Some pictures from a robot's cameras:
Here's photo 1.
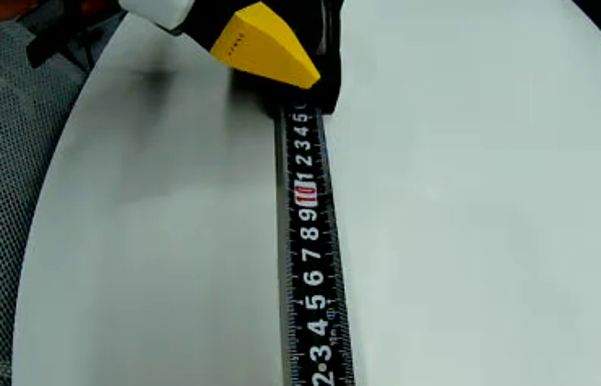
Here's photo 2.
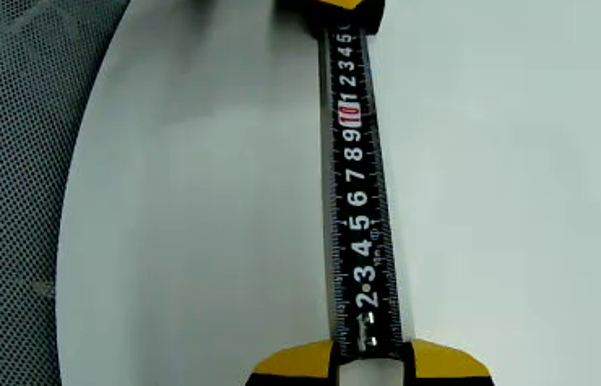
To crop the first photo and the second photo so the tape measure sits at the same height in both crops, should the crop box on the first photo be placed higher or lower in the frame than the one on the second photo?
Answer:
lower
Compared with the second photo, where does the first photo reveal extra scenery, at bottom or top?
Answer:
top
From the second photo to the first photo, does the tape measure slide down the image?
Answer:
yes
